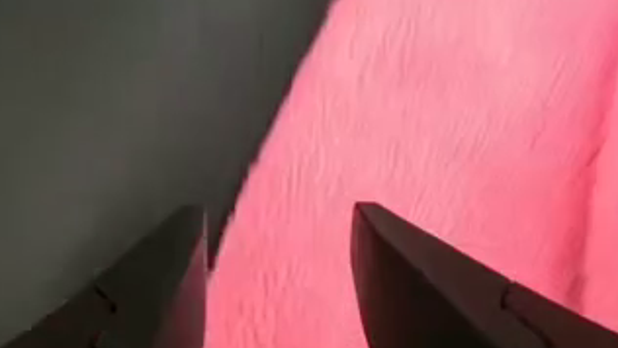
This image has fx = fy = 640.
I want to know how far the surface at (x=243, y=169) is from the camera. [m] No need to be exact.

0.16 m

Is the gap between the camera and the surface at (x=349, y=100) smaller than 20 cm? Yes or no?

yes

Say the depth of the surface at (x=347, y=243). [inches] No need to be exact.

6 in

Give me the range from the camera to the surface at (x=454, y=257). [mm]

88 mm

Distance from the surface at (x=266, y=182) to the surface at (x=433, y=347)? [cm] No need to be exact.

9 cm

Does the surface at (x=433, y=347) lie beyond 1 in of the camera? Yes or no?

yes

